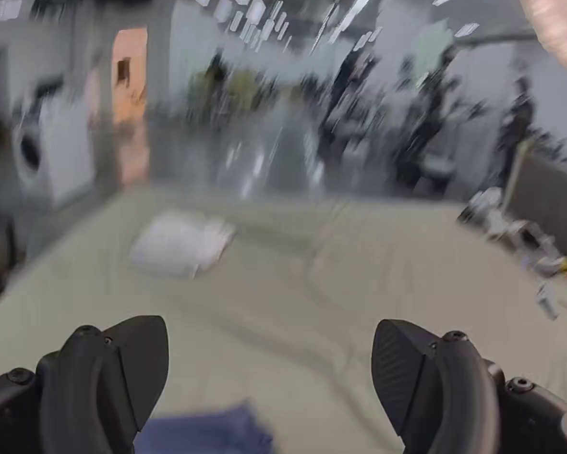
**Question:** The spot at column 193, row 286 vs the spot at column 409, row 40: is the first one nearer the camera?
**Answer:** yep

**Question:** What's the length of the vector from the spot at column 164, row 196 to the spot at column 350, row 227? Reply in plain English.
**Answer:** A straight line from the spot at column 164, row 196 to the spot at column 350, row 227 would be 30.2 inches long.

**Question:** Report the depth value at the spot at column 164, row 196. Reply in plain English.
**Answer:** The estimated depth of the spot at column 164, row 196 from the camera is 42.7 inches.

**Question:** am i right that the spot at column 441, row 220 is further from camera than the spot at column 182, row 375
**Answer:** yep

